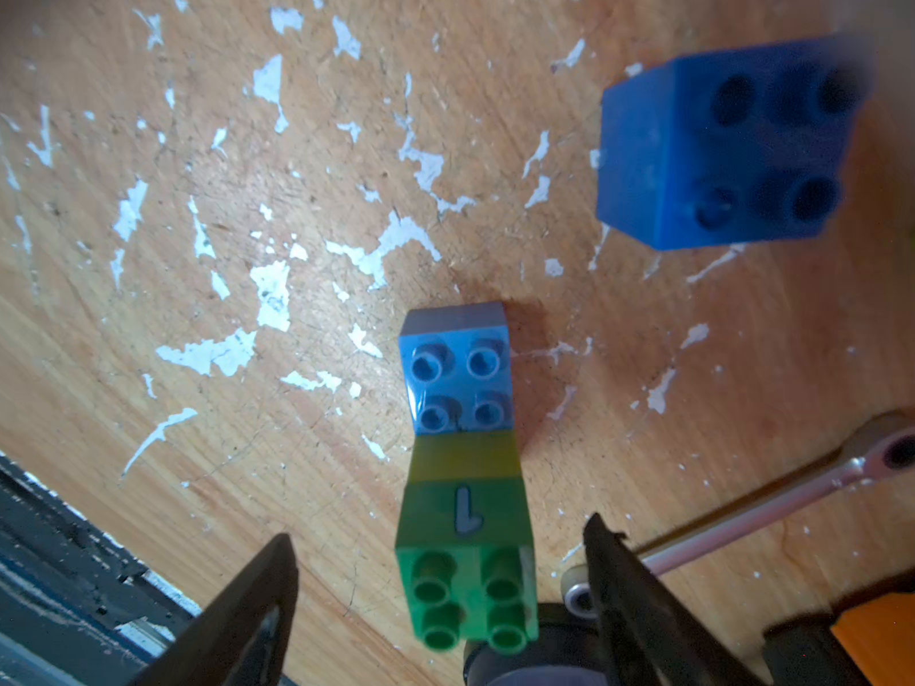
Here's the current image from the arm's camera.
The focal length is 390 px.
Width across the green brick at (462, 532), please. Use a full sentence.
For the green brick at (462, 532), the width is 3.0 centimetres.
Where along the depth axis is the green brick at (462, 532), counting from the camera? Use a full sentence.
The green brick at (462, 532) is at a depth of 8.8 centimetres.
